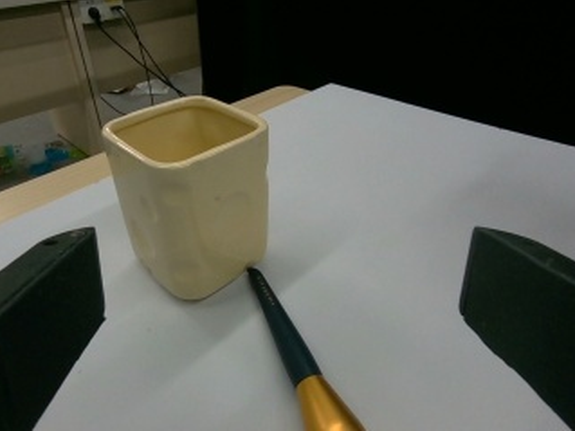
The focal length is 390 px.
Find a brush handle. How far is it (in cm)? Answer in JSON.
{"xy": [285, 334], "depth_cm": 22.9}
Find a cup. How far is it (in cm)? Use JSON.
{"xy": [188, 192], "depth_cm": 20.6}
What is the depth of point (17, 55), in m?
1.32
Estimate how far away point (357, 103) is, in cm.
56.2
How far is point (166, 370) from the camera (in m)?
0.23
